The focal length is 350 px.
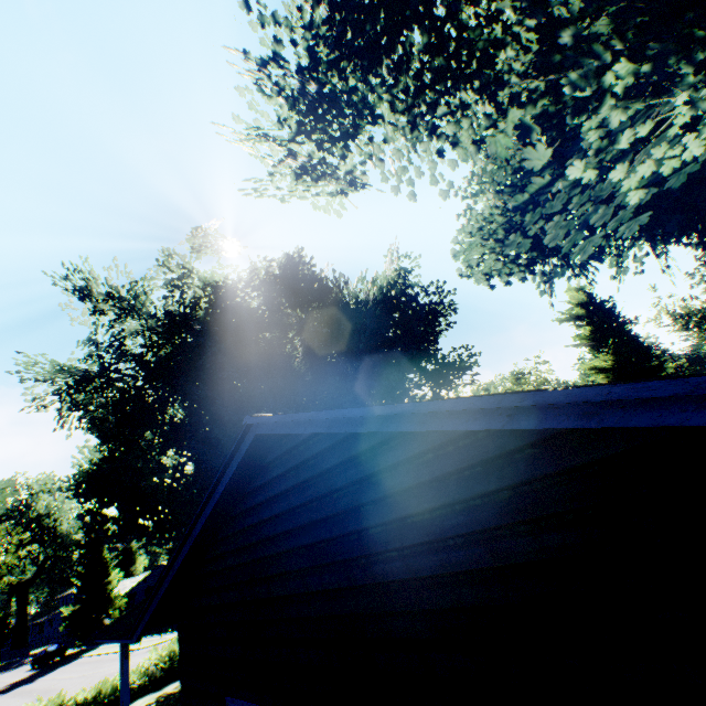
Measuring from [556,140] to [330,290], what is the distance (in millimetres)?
12950

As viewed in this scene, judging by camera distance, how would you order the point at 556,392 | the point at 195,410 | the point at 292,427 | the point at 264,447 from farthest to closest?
the point at 195,410
the point at 264,447
the point at 292,427
the point at 556,392

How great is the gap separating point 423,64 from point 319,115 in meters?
2.50

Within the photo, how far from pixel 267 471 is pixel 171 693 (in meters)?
18.7

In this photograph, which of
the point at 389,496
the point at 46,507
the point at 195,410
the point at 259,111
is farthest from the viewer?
the point at 46,507

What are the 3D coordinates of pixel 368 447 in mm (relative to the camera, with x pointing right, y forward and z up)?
(162, 3580, -957)

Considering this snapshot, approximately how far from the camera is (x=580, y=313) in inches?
1449

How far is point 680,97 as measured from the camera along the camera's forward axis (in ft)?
17.7

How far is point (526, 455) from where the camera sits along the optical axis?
2.47 m

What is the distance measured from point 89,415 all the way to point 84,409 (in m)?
2.50

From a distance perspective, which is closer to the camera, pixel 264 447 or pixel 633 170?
pixel 264 447

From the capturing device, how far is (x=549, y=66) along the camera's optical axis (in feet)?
21.3

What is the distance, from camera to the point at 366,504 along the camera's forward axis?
3.53 m

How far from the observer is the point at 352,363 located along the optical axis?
982 inches

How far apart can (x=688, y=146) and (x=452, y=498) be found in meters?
7.21

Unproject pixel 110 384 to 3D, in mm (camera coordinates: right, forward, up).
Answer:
(-11736, 17109, -1524)

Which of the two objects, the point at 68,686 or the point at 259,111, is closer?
the point at 259,111

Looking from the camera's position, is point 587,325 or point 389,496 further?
point 587,325

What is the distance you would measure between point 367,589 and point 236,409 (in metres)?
18.7

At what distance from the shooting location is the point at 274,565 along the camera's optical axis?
462 cm

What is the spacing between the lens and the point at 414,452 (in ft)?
10.4

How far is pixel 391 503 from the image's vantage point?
330 cm

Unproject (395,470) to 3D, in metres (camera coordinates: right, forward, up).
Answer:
(0.40, 3.30, -1.10)
